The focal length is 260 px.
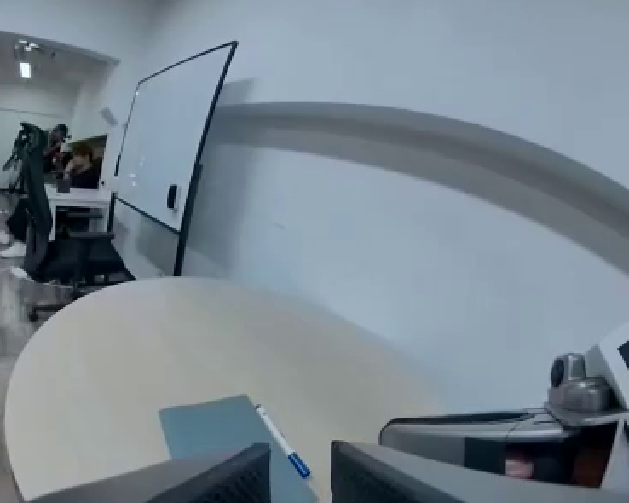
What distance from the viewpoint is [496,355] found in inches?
28.60

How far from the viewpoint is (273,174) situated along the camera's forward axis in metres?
1.320

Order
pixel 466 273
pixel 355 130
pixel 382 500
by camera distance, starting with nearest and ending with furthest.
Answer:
pixel 382 500 < pixel 466 273 < pixel 355 130

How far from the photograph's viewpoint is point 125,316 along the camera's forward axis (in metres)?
0.537

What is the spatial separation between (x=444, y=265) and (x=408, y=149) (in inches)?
17.98

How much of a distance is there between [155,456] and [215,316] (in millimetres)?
467

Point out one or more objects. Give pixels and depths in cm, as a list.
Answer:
- notebook (217,432): 31.5 cm
- whiteboard (166,142): 132.0 cm

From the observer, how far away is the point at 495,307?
0.757 meters

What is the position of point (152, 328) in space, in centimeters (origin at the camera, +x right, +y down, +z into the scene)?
(-38.9, 16.7, 53.0)

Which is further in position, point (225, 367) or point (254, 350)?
point (254, 350)

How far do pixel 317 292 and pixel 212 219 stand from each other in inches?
34.47

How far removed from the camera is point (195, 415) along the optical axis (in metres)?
0.333

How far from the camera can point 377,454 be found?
0.264 ft

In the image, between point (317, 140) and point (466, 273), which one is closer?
point (466, 273)

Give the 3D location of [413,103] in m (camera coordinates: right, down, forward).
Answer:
(0.321, -0.500, 0.817)

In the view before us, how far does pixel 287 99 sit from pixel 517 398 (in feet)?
4.777

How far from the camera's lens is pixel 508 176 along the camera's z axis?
2.565 ft

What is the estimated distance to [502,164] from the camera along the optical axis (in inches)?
31.33
